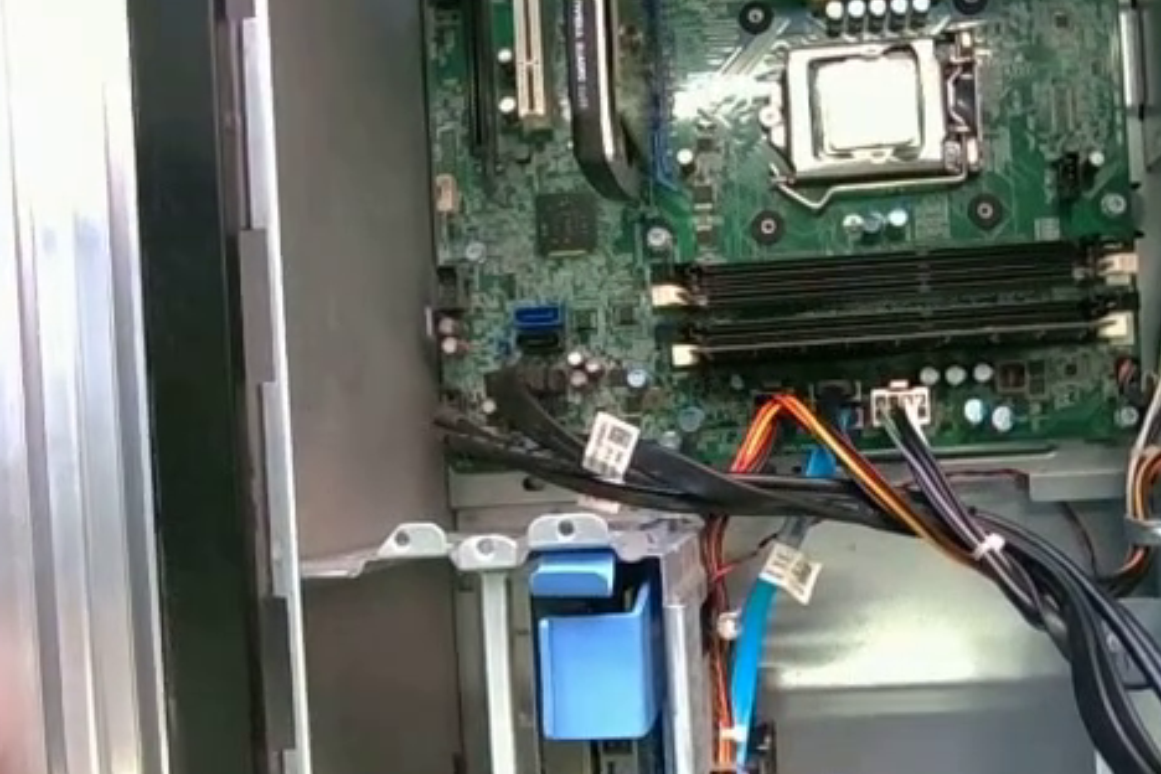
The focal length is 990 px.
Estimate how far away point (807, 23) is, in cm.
34.3
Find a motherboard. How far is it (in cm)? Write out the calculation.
Location: (780, 117)
Endpoints: (435, 166), (1125, 138)
Apparent span = √((1125 - 435)² + (166 - 138)²) = 691 px
Actual span ≈ 24.3 cm
Distance = focal length · actual span / apparent span = 990 · 24.3 / 691 = 34.8 cm
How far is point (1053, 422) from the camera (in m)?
0.34
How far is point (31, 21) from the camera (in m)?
0.38
